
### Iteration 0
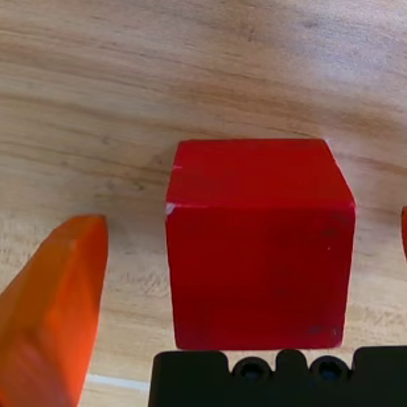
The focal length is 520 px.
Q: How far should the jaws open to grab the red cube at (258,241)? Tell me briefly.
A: roughly 3.8 centimetres

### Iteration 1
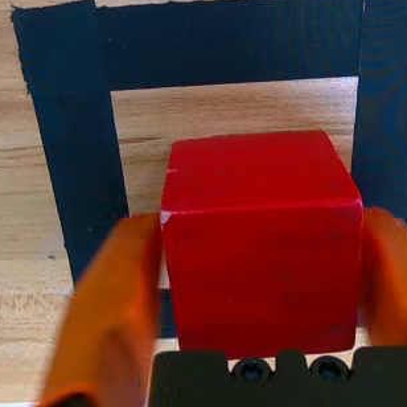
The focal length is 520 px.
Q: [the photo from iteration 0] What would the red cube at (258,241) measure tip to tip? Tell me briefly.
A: It's about 5.4 centimetres long.
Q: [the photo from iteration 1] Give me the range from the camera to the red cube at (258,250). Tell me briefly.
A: Close to 10.8 centimetres.
